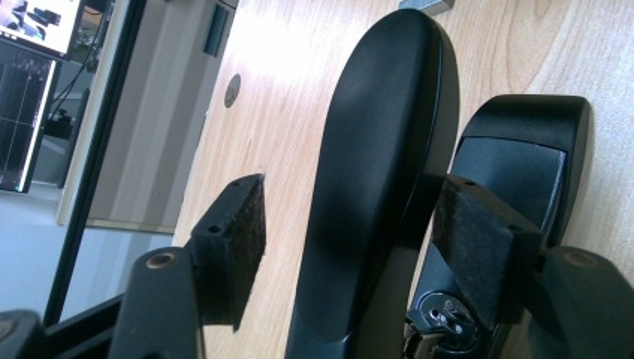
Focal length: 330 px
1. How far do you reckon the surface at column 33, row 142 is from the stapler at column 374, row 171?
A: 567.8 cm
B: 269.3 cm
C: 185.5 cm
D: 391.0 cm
C
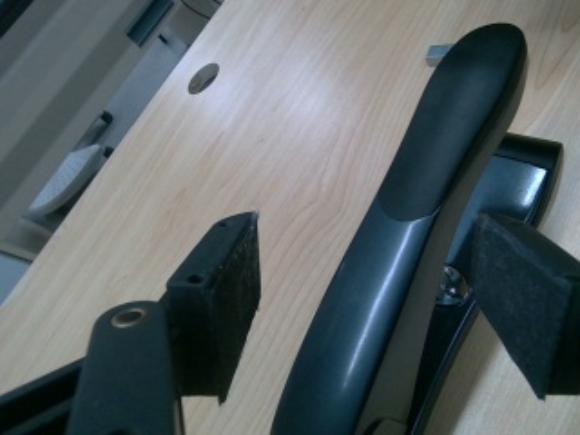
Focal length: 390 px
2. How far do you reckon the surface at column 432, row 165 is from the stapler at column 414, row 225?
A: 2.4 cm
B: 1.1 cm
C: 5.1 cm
A
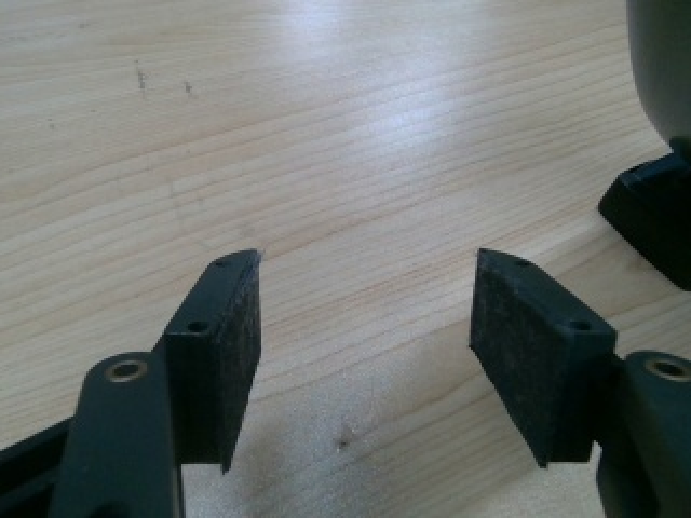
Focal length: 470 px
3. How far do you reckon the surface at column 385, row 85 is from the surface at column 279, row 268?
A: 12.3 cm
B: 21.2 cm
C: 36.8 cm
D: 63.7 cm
A
